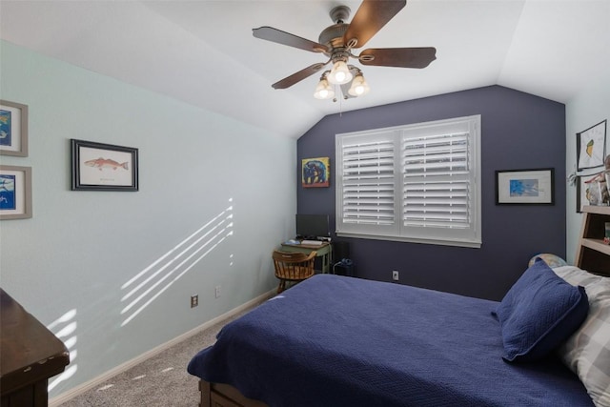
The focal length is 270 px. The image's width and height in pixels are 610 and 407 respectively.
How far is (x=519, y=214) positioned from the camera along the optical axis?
2973mm

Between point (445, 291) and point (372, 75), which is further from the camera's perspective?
point (445, 291)

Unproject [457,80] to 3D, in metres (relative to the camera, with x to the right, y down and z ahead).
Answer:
(1.66, -1.33, 2.95)

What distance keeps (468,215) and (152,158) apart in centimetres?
344

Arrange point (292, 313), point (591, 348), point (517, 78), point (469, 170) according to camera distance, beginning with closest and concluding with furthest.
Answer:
point (591, 348) → point (292, 313) → point (517, 78) → point (469, 170)

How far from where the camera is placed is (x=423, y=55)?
167 centimetres

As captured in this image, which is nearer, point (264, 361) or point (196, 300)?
point (264, 361)

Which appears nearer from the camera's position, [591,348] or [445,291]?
[591,348]

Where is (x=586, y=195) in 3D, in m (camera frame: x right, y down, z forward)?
(2.28, -0.06, 2.21)

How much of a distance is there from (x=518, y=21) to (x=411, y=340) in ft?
7.50

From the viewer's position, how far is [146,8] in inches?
71.6

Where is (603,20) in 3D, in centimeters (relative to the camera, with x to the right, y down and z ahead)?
(176, -108, 160)

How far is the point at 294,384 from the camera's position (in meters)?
1.28

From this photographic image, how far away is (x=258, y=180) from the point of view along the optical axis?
363cm

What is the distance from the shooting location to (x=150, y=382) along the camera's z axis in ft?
6.86

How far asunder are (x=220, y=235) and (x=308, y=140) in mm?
2071

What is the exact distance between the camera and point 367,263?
3812mm

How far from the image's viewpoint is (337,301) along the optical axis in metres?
1.91

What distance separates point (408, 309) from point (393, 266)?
1939mm

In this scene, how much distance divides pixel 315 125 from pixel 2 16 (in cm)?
327

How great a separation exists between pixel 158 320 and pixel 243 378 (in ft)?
4.85

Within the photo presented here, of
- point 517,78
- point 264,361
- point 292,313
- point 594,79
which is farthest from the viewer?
point 517,78

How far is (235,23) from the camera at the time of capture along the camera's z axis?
1972 mm
